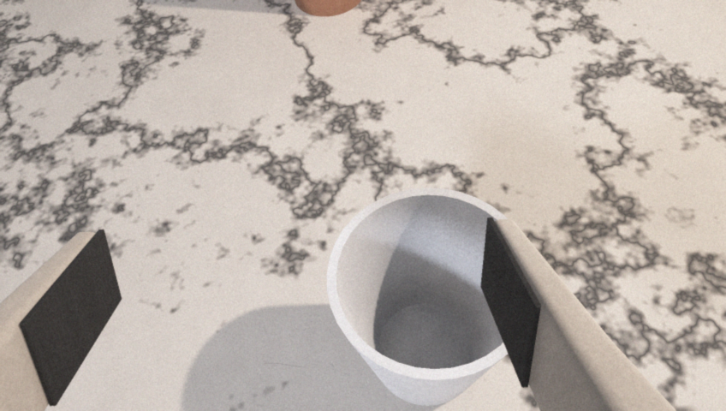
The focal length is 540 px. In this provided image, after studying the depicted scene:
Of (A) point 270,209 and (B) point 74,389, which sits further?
(A) point 270,209

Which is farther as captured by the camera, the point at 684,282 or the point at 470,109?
the point at 470,109

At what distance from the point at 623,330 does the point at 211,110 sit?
0.248 meters

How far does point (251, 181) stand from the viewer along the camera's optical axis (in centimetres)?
28.9

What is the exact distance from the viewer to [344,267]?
180mm

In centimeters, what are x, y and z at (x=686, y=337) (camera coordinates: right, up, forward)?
(13.7, -5.6, 22.6)

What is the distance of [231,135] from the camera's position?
1.010 ft

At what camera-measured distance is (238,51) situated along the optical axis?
347mm

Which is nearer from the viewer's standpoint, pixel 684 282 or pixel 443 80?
pixel 684 282

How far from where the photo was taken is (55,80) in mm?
345

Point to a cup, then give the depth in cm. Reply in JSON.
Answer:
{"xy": [417, 292], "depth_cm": 23.2}

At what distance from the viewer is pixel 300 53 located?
341 mm

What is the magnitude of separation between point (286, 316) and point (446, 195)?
0.341 feet

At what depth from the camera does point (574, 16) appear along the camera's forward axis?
13.41 inches

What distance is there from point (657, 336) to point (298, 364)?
154 millimetres

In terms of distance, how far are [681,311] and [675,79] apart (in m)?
0.144

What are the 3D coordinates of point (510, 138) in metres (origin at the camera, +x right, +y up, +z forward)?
(0.080, 0.037, 0.291)

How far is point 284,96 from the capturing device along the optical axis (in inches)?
12.67
